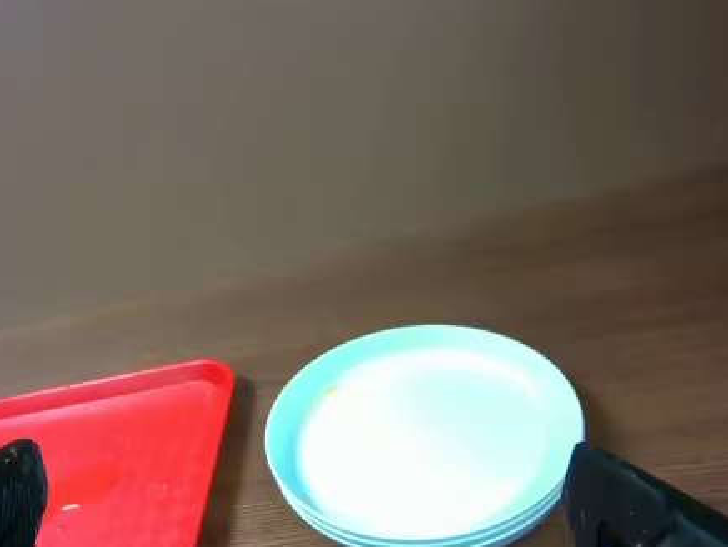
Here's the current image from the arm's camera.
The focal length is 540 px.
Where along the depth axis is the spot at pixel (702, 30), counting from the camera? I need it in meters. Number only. 0.550
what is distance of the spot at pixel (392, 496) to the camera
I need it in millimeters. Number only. 307
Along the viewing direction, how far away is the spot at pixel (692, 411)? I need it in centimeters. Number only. 32.9
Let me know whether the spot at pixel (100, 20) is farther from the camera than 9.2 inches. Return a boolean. true
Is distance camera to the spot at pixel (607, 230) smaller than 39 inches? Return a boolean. true
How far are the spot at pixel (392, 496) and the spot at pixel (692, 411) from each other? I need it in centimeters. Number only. 17.8
